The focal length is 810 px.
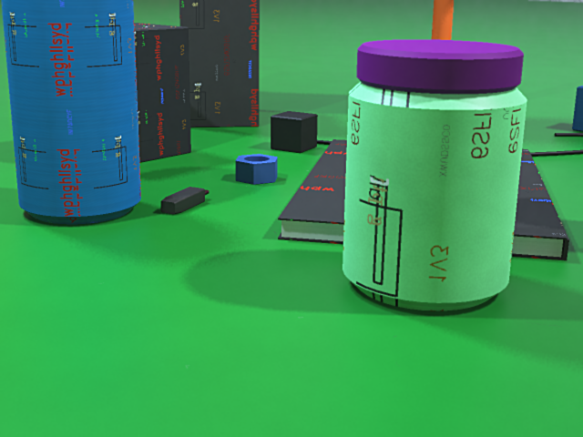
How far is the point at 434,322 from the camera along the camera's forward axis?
1.039 feet

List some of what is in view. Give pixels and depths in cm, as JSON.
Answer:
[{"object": "jar", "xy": [433, 171], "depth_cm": 30.5}, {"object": "cube", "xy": [293, 131], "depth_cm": 60.4}, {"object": "plug", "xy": [183, 200], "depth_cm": 45.3}, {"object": "nut", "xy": [256, 168], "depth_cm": 51.4}]

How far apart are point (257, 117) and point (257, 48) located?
5.9 centimetres

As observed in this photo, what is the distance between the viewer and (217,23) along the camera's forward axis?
2.219ft

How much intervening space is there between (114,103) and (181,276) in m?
0.111

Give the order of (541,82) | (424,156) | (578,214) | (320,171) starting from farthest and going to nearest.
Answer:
(541,82) > (320,171) > (578,214) > (424,156)

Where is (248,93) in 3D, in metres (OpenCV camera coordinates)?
(-0.037, -0.108, 0.697)

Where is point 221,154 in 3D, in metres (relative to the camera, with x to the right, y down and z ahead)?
(-0.052, -0.047, 0.600)

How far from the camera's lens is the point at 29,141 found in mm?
417

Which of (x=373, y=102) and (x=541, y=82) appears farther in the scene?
(x=541, y=82)

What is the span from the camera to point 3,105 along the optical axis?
2.619ft

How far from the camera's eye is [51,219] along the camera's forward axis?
429 millimetres

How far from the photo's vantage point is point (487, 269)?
32.2 cm

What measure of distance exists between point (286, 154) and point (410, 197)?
0.984 ft

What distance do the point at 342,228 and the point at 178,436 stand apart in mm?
188

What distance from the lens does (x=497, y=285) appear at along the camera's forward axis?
0.330 m

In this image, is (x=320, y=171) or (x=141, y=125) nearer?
(x=320, y=171)

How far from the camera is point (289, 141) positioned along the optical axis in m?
0.608
